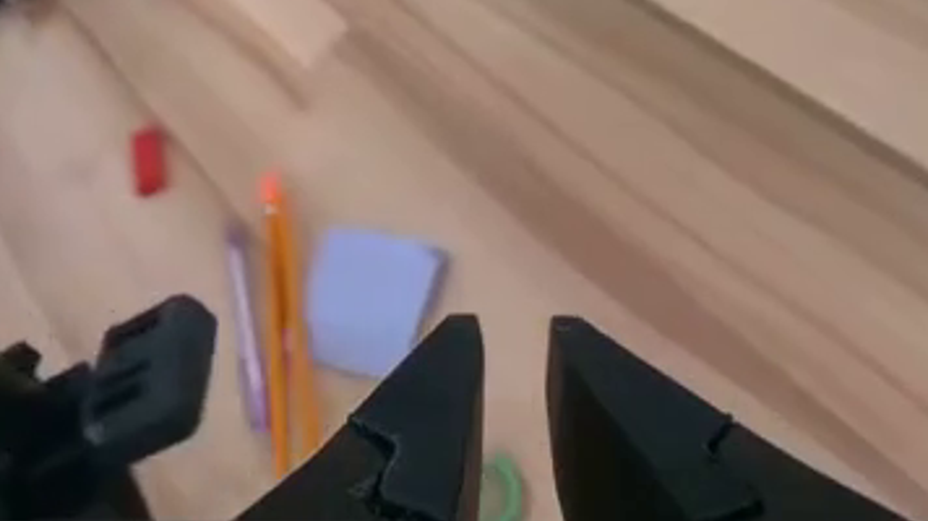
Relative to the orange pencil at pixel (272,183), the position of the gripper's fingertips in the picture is lower.
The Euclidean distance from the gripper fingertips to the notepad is 35.4 cm.
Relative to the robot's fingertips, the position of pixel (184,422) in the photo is lower.
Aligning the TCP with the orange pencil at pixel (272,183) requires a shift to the left.
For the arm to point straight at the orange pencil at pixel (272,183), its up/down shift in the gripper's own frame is 11.2 cm down.
